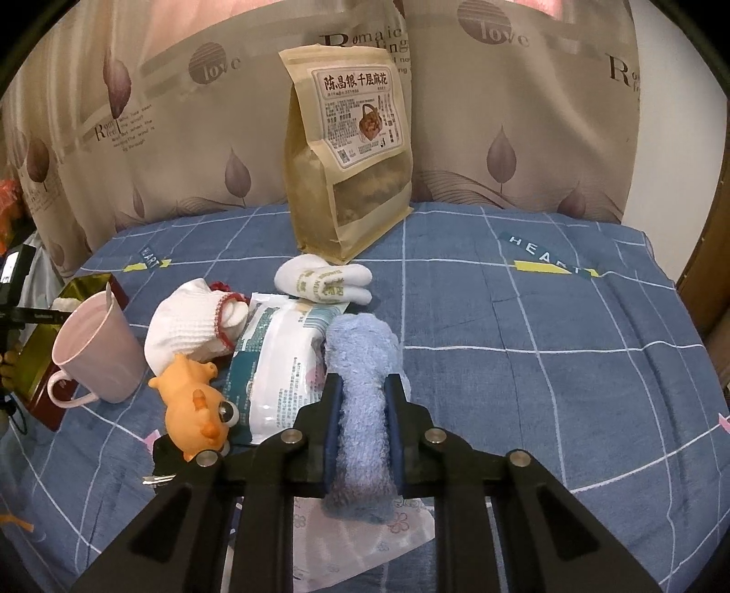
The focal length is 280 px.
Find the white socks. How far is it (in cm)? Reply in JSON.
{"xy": [324, 281], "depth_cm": 20.4}
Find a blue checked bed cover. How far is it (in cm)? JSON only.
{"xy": [570, 365], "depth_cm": 19.4}
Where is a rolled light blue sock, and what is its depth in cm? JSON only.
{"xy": [363, 361], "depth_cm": 12.5}
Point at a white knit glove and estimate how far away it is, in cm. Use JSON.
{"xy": [187, 324], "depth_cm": 18.2}
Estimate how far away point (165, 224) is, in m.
0.47
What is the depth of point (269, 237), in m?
0.37
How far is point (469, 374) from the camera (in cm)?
20.2
